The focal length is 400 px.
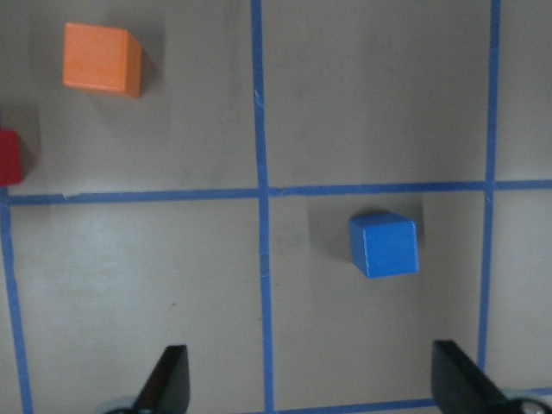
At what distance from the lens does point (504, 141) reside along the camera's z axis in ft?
1.366

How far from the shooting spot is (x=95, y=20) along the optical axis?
0.365m

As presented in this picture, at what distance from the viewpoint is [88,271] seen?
1.293ft

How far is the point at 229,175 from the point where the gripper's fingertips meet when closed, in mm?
257

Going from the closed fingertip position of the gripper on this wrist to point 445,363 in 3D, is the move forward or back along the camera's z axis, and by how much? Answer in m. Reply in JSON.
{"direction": "back", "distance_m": 0.027}

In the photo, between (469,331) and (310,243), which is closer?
(310,243)

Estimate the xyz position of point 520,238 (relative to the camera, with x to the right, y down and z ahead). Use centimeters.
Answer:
(26.2, 3.4, 43.3)

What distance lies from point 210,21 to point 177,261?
23.2cm

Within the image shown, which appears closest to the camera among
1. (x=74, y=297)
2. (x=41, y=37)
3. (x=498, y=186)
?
(x=41, y=37)

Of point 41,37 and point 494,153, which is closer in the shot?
point 41,37

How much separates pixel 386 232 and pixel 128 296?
0.259m

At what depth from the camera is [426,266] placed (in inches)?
16.80

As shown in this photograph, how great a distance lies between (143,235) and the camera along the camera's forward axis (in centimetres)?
39.5

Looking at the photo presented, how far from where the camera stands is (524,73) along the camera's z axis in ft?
1.343

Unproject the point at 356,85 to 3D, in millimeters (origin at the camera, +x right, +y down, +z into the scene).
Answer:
(78, -119, 395)

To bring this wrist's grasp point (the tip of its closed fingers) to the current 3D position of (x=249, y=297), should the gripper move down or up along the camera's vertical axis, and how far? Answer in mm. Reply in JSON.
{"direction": "down", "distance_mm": 35}

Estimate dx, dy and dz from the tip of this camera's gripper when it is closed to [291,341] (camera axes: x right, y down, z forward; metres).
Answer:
(0.002, 0.084, 0.263)

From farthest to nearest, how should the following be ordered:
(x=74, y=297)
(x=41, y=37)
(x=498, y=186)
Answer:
1. (x=498, y=186)
2. (x=74, y=297)
3. (x=41, y=37)

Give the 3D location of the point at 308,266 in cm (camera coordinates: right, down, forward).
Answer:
(3.2, 6.1, 41.4)

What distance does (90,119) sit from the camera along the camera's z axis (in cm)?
37.6

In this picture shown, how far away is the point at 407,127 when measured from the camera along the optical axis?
40.5cm

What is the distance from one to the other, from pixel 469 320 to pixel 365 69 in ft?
0.957

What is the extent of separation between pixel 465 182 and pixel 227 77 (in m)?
0.265

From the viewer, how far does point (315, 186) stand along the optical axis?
15.90 inches

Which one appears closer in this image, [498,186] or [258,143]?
[258,143]

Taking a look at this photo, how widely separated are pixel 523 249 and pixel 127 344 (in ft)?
1.413

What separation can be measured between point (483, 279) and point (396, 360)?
0.129m
